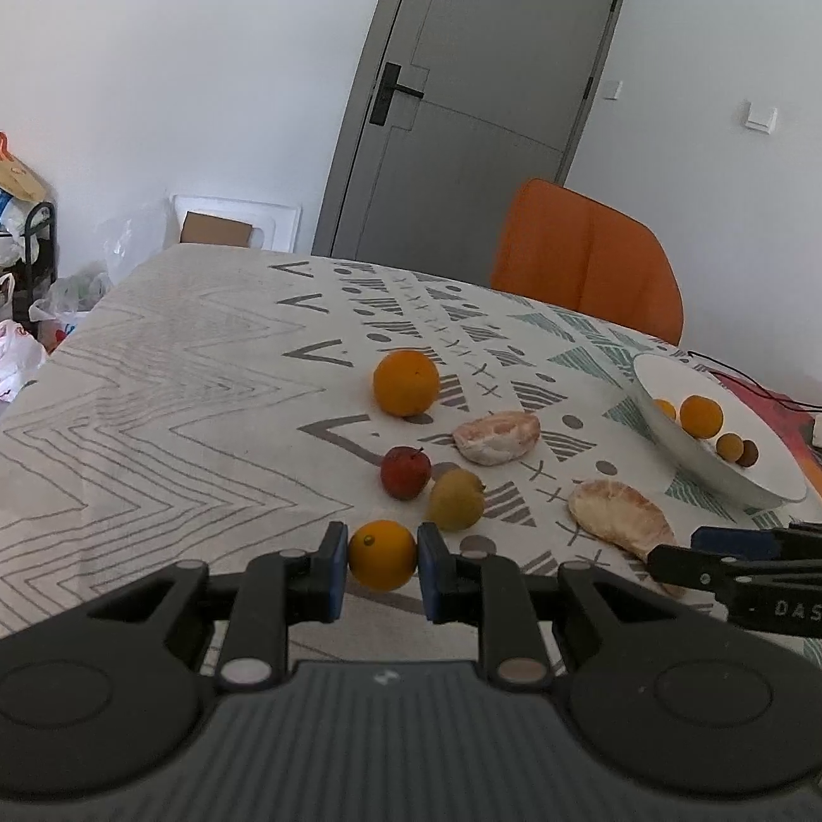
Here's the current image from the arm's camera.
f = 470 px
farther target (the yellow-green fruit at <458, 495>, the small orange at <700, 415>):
small orange
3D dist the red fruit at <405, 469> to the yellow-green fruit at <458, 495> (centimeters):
3
